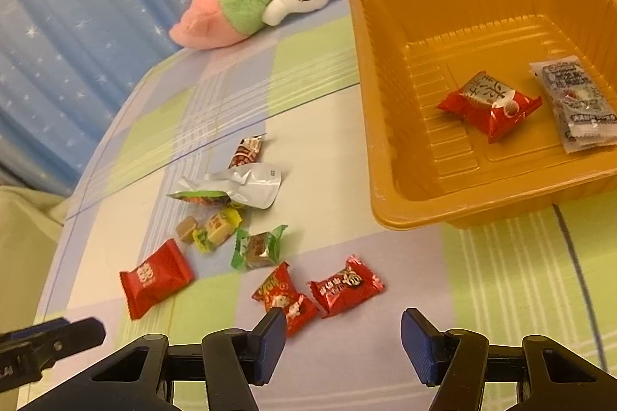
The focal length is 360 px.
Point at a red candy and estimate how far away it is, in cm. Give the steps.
Pixel: (277, 290)
Edges: (267, 277), (308, 322)
Apparent span = √((308 - 267)² + (322 - 277)²) = 61 px
Real span ≈ 3.8 cm
Distance from the camera = focal length · real span / apparent span = 360 · 3.8 / 61 = 22.4 cm
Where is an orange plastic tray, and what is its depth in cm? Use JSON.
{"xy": [495, 14], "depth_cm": 28.9}
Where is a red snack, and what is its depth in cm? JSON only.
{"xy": [165, 273], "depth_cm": 27.2}
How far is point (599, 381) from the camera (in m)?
0.060
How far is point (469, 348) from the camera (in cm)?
8.5
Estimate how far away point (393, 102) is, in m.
0.217
